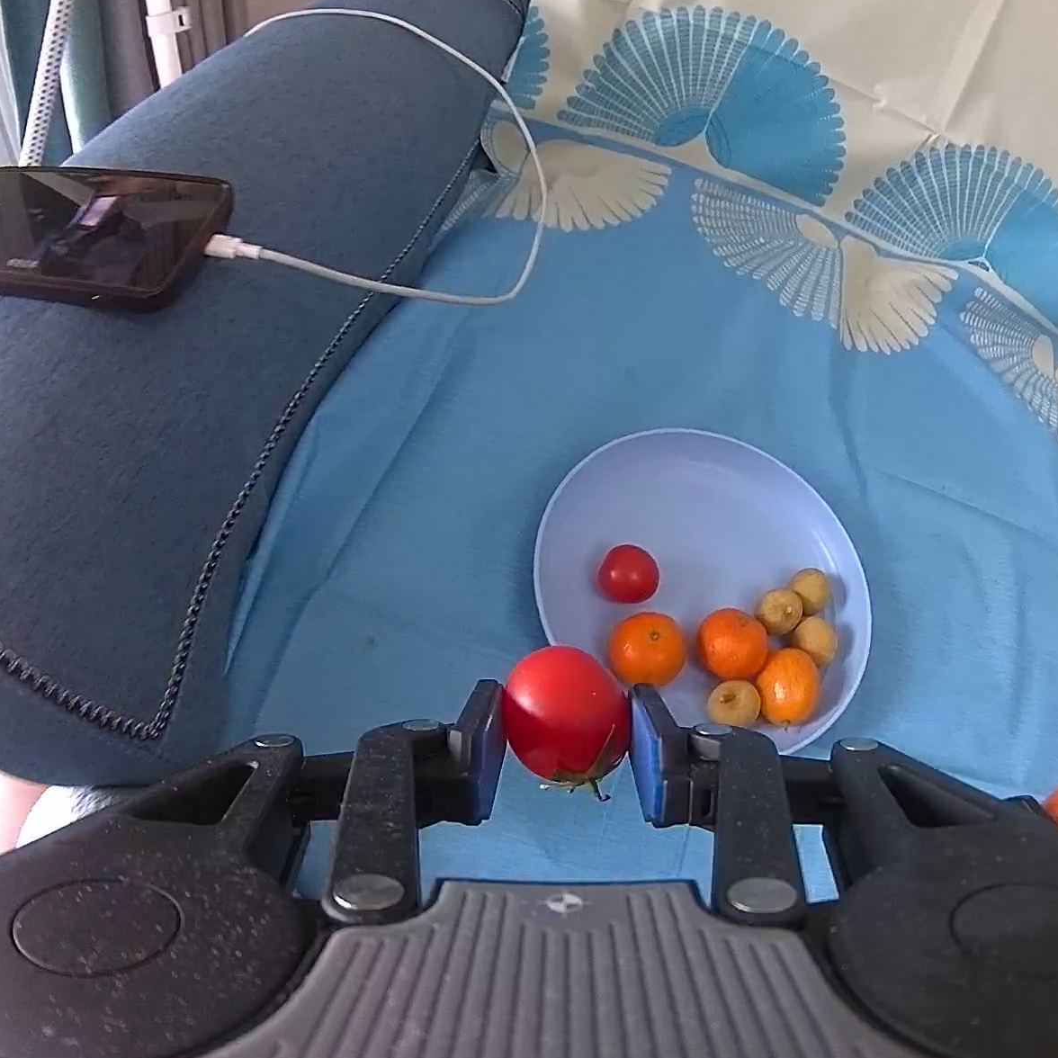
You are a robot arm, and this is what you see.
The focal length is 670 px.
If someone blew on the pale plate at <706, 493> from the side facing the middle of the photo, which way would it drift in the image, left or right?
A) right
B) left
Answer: A)
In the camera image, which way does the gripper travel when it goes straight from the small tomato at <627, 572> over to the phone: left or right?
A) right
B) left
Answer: B)
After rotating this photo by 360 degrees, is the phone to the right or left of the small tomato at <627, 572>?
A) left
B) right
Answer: A)
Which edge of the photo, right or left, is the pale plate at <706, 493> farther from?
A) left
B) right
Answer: A)
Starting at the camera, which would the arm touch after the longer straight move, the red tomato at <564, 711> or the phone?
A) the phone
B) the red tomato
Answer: A)
